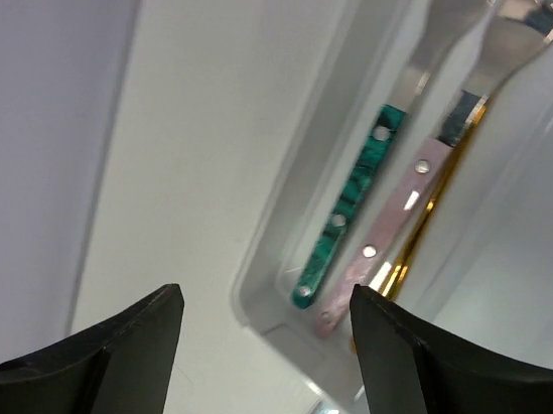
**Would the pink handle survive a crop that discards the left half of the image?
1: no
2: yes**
2

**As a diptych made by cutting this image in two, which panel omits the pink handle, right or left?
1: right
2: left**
2

